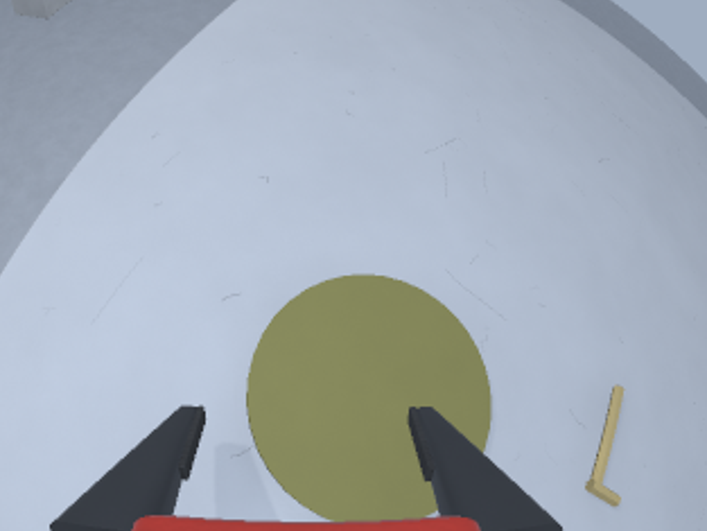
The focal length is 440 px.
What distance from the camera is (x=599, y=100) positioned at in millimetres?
329

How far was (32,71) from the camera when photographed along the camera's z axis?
1.093 m

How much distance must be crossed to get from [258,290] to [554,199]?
0.590ft

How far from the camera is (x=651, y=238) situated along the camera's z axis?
26.4cm

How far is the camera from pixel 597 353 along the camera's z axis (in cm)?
20.2

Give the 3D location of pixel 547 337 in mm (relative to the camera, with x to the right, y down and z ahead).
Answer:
(94, 32, 195)

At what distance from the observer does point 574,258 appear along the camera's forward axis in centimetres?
22.5

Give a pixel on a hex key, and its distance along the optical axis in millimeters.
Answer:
[601,453], 172 millimeters

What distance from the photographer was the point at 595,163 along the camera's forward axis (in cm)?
27.7

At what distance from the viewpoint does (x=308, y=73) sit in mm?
229

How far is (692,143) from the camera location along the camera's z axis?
0.384 meters

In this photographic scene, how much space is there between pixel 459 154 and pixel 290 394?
15.7 cm

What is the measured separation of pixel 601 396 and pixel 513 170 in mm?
132

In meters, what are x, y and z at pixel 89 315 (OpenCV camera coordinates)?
(-0.097, 0.016, 0.141)

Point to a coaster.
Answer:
(360,394)
